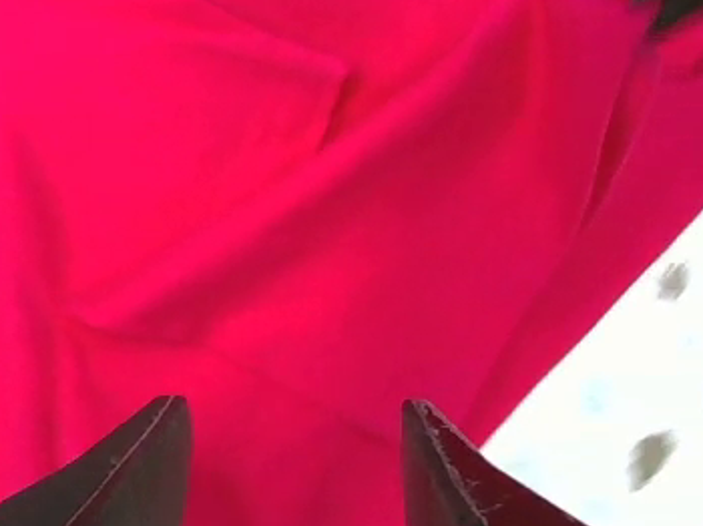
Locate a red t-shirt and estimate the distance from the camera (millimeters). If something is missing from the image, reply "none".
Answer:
(284, 99), 234 millimetres
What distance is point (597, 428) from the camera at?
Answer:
240 millimetres.
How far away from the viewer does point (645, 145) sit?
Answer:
242 millimetres.
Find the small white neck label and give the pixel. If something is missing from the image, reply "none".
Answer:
none
